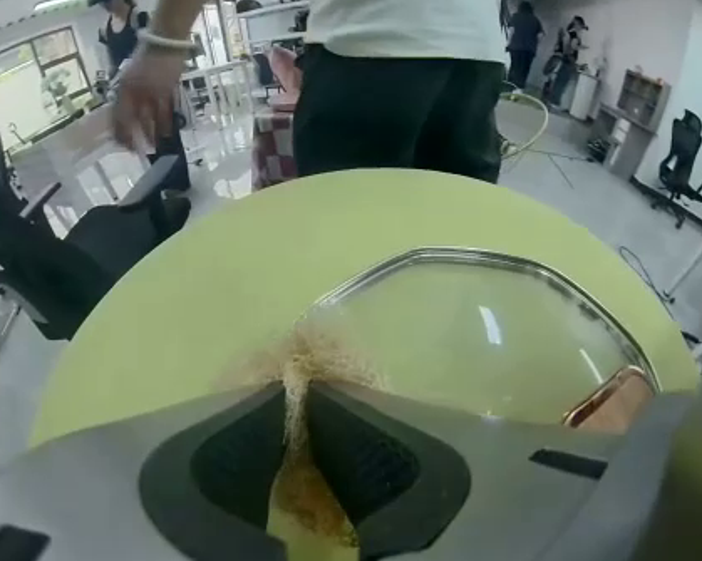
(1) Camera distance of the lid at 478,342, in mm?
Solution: Roughly 171 mm from the viewpoint.
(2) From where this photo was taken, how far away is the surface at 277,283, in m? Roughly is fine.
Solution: It's about 0.19 m away.
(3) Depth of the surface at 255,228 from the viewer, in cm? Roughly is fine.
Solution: Approximately 23 cm.
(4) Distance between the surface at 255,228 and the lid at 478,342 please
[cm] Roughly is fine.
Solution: Around 21 cm, point to point.
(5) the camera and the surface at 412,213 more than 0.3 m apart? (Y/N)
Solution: N
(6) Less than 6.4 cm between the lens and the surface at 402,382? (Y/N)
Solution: N
